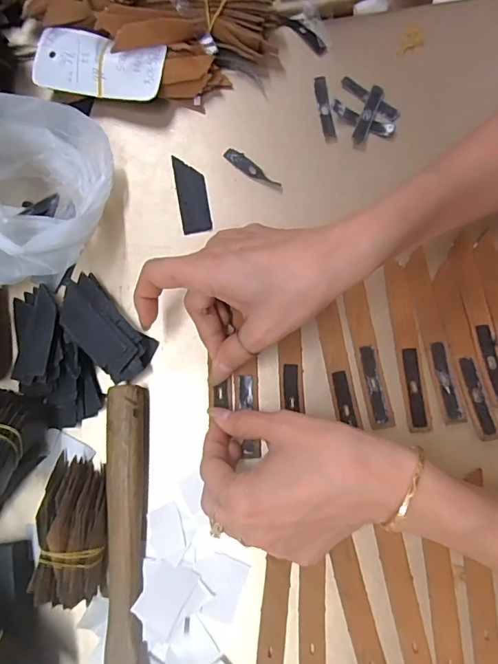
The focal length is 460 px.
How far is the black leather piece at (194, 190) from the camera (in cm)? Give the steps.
Opposite edges: (175, 156), (188, 235)
Real span ≈ 6.2 cm
Span in pixels = √((188 − 175)² + (235 − 156)²) = 80 px
Distance from the camera = focal length × real span / span in pixels = 460 × 6.2 / 80 = 35.6 cm
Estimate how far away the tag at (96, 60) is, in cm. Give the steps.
Opposite edges: (34, 54), (161, 78)
Real span ≈ 10.2 cm
Span in pixels = √((161 − 34)² + (78 − 54)²) = 129 px
Distance from the camera = focal length × real span / span in pixels = 460 × 10.2 / 129 = 36.4 cm
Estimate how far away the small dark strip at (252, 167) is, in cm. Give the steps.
Opposite edges: (229, 148), (280, 188)
Real span ≈ 5.0 cm
Span in pixels = √((280 − 229)² + (188 − 148)²) = 65 px
Distance from the camera = focal length × real span / span in pixels = 460 × 5.0 / 65 = 35.4 cm
